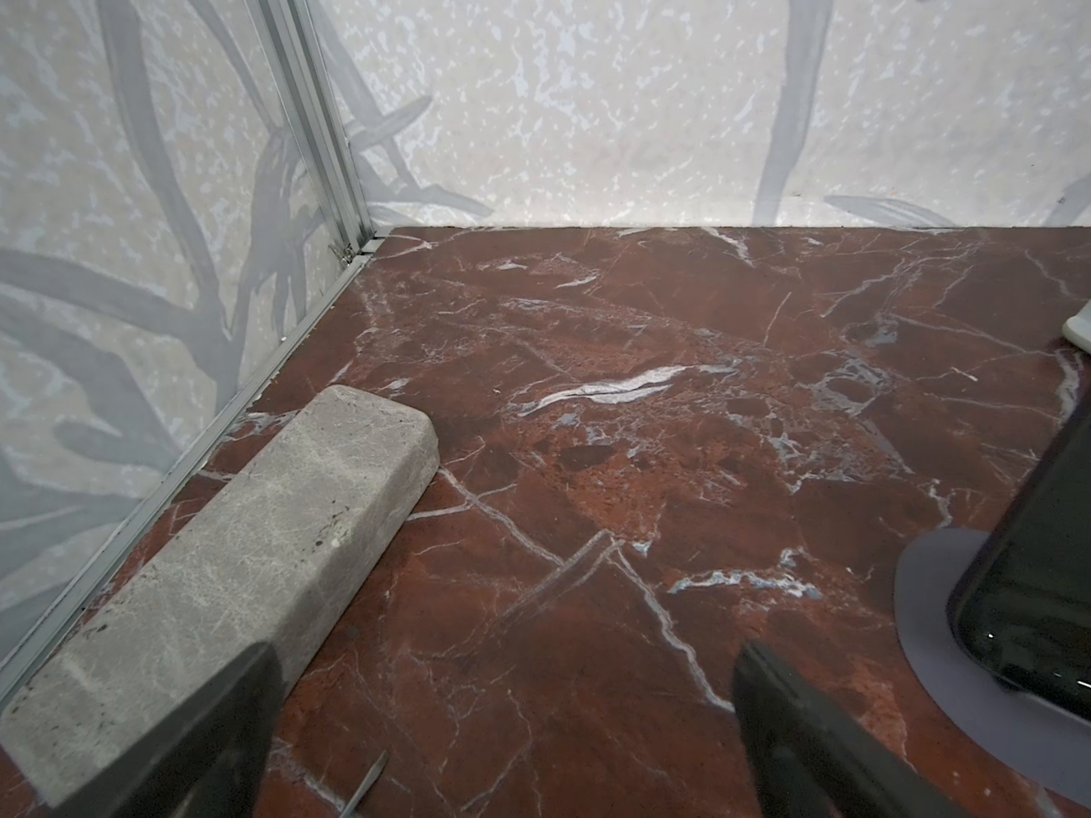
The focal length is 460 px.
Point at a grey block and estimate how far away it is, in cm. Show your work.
Pixel: (260, 572)
Endpoints: (170, 541), (300, 673)
Size in pixels = √((300 − 170)² + (673 − 541)²) = 185 px
True size ≈ 7.0 cm
Depth = focal length × true size / size in pixels = 460 × 7.0 / 185 = 17.4 cm
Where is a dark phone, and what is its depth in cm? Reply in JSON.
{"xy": [1024, 626], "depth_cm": 11.1}
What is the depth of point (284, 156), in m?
0.403
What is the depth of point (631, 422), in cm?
24.2
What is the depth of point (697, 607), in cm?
17.6
